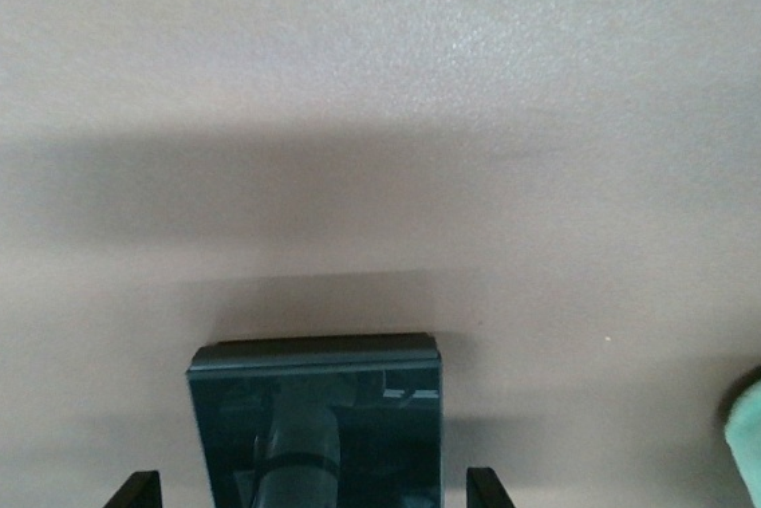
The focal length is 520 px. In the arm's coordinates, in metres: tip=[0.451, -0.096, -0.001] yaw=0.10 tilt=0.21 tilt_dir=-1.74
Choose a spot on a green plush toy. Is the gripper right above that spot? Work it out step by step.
Green plush toy: pixel (749, 429)
Going straight down, the gripper lands at: (314, 479)
Offset right in the image ≈ 0.122 m
Offset up in the image ≈ 0.026 m
Image right, in the arm's axes = (cos(yaw), sin(yaw)) = (cos(0.10), sin(0.10)) = (0.995, 0.100)
Image up, in the arm's axes = (-sin(yaw), cos(yaw)) = (-0.100, 0.995)
Move = offset right × image right + offset up × image up = 0.122 × (0.995, 0.100) + 0.026 × (-0.100, 0.995) = (0.119, 0.038) m
New position = tip + move = (0.451, -0.096) + (0.119, 0.038) = (0.570, -0.058) m
Length of the move = √(0.119² + 0.038²) = 0.125 m
Lined up (within 0.02 m)? 0.125 ≥ 0.02, so no
